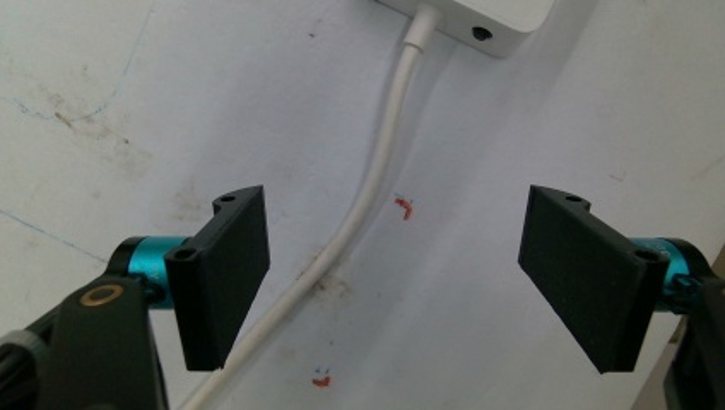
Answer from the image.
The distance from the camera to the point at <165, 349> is 18.7 cm.
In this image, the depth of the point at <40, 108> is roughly 18.2 cm.
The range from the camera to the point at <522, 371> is 18.3 cm.
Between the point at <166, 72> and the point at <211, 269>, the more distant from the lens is the point at <166, 72>.
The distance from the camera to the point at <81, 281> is 18.7 cm.
